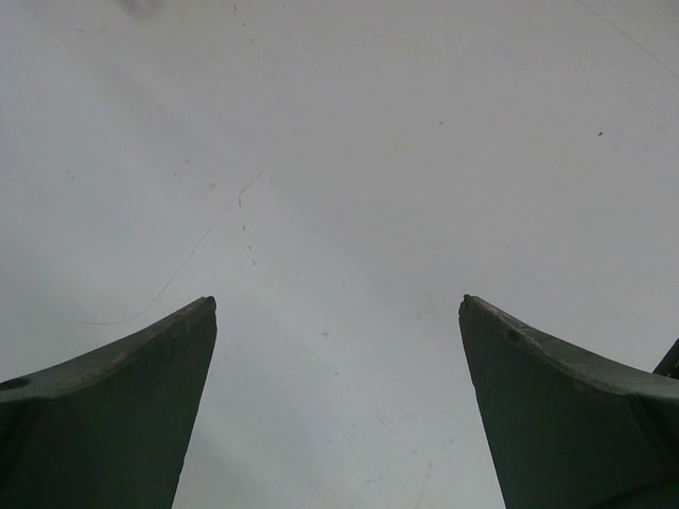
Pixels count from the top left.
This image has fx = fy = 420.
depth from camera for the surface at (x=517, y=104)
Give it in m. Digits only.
0.321

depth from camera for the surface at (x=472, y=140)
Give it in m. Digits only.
0.316

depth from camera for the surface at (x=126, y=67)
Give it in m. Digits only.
0.317

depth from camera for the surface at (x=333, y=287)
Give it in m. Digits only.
0.299

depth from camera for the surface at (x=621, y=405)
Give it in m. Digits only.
0.063

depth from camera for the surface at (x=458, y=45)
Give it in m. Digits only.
0.326

